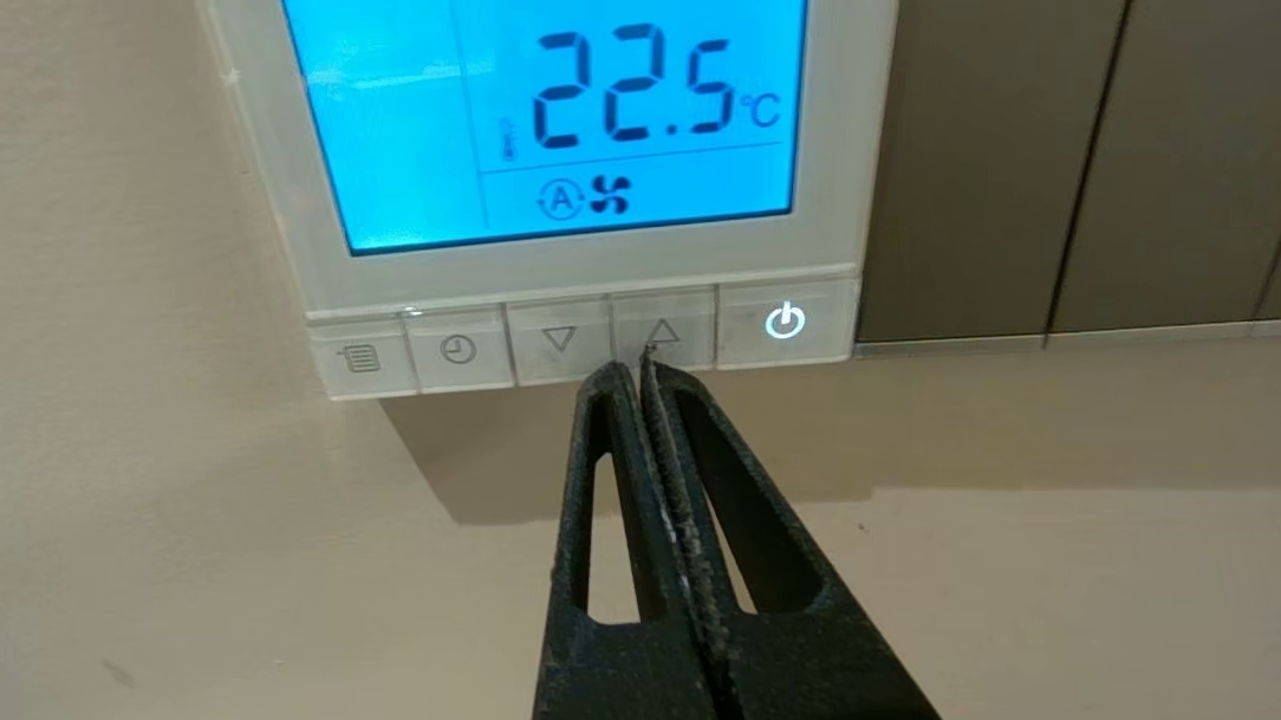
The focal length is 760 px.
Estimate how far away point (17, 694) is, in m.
0.22
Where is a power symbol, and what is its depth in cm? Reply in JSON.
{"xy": [788, 320], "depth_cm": 11.9}
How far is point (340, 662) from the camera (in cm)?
20.4
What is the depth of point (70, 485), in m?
0.17
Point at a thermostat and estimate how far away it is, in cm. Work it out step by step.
Pixel: (567, 173)
Endpoints: (271, 199), (869, 199)
Size in pixels = 869 - 271 = 598 px
Real size ≈ 8.7 cm
Distance from the camera = focal length * real size / size in pixels = 760 * 8.7 / 598 = 11.1 cm
